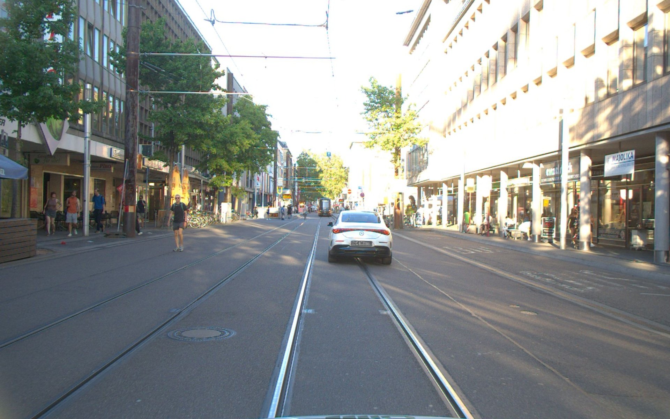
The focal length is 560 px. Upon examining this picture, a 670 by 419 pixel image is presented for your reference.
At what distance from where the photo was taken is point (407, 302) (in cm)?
936

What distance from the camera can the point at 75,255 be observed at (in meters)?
15.8

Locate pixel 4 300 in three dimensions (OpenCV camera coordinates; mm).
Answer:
(-5318, 1415, 8911)

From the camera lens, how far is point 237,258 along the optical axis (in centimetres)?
1707

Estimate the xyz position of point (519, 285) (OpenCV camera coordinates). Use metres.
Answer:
(4.00, 1.68, 12.59)

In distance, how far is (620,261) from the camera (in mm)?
16647

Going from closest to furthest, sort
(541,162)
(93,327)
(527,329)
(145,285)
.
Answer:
1. (93,327)
2. (527,329)
3. (145,285)
4. (541,162)

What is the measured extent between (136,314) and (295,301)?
2552 millimetres

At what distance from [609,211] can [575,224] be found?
5559mm

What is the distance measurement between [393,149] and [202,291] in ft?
122

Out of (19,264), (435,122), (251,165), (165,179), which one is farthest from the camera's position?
(251,165)

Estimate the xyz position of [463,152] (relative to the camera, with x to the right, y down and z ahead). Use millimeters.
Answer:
(8582, -3578, 39362)

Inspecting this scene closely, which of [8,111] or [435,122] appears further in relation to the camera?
[435,122]

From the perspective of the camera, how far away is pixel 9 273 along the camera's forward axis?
1187 centimetres

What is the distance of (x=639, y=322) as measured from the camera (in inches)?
344

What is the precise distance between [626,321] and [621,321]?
2.6 inches

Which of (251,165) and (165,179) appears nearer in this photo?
(165,179)

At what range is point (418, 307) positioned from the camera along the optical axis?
891 cm

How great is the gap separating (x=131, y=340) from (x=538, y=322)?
5504mm

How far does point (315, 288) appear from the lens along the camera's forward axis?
35.4ft

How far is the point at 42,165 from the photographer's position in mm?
25433

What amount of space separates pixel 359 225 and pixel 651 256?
10.8 meters

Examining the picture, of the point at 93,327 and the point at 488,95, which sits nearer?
the point at 93,327
